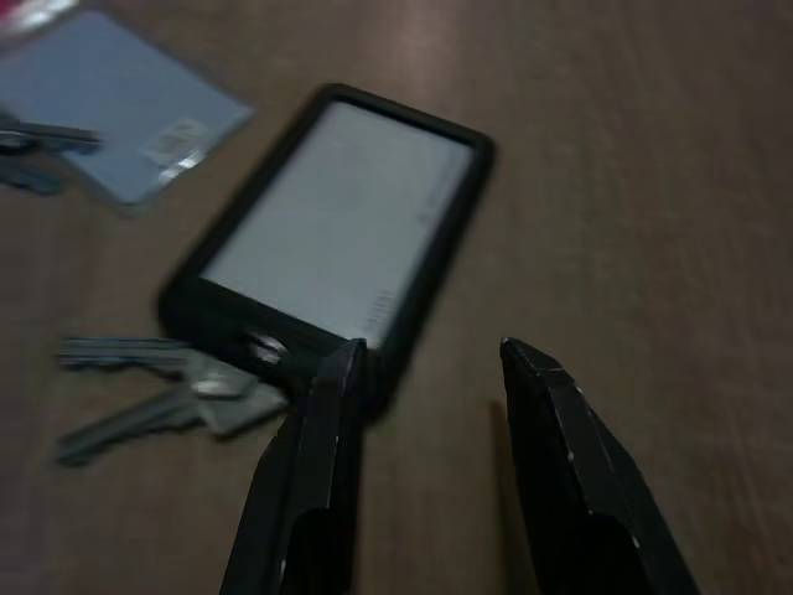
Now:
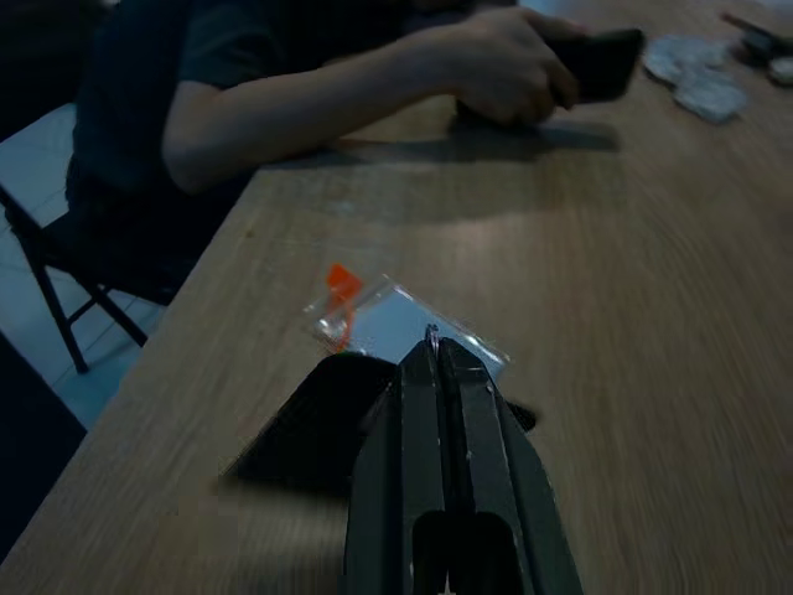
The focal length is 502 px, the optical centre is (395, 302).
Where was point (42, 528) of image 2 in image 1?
out of view
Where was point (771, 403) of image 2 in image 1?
[655, 140]
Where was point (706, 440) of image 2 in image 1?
[549, 198]
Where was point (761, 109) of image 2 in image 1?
out of view
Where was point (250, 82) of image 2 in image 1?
out of view
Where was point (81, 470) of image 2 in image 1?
out of view
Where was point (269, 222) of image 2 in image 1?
out of view
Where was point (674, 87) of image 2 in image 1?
out of view
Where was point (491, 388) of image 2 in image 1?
on the gripper
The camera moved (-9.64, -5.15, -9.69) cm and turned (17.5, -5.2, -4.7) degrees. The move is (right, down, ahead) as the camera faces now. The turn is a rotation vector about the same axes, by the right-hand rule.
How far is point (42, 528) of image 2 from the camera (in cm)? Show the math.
Match in image 1: out of view, so can't triangulate
Estimated depth ≈ 22.4 cm
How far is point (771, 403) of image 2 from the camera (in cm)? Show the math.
Match in image 1: (655, 140)
Lens distortion: small
Without the rotation = (655, 140) rotated by (-17.5, 5.2, 4.7) degrees = (709, 318)
Disparity in y = 318 − 403 = -85 px
Pixels from centre = 318 − 302 = 16 px
Depth = (focal length × move down − pixels from centre × move ahead) ÷ disparity = (502 × (-5.15) − 16 × (-9.69)) ÷ (-85) = (-2585.3 − (-155.04)) ÷ (-85) = -2430.26 ÷ (-85) = 28.6 cm
